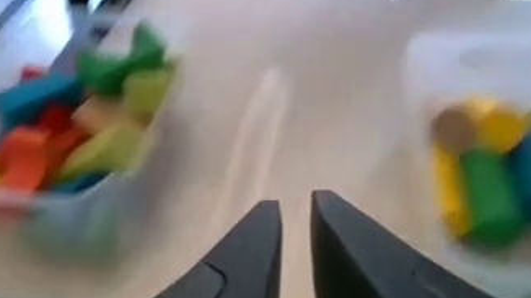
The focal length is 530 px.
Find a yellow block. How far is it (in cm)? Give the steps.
Pixel: (447, 165)
Edges: (441, 150), (459, 236)
Span in pixels = √((459 − 441)² + (236 − 150)²) = 88 px
True span ≈ 5.8 cm
Depth = focal length × true span / span in pixels = 530 × 5.8 / 88 = 34.9 cm
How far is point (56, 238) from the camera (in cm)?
33.4
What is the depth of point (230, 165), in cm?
41.1
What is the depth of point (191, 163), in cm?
41.7
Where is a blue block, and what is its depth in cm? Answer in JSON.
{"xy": [20, 101], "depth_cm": 37.3}
